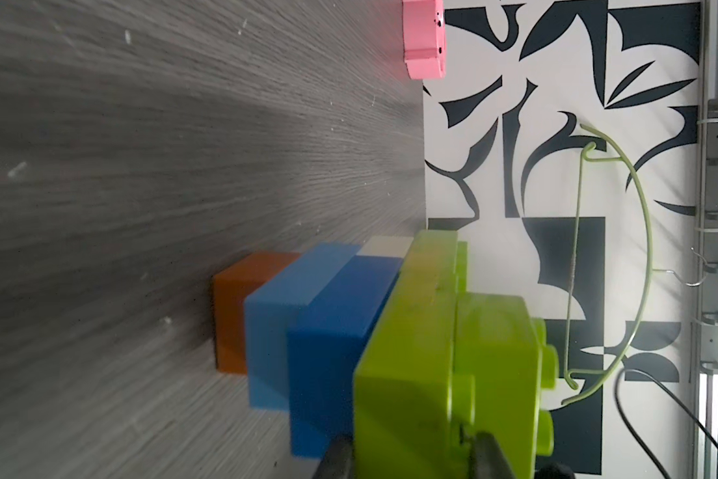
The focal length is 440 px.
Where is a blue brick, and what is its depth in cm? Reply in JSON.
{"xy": [330, 334], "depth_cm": 10.6}
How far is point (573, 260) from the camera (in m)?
0.722
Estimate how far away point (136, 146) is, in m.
0.111
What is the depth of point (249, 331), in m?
0.128
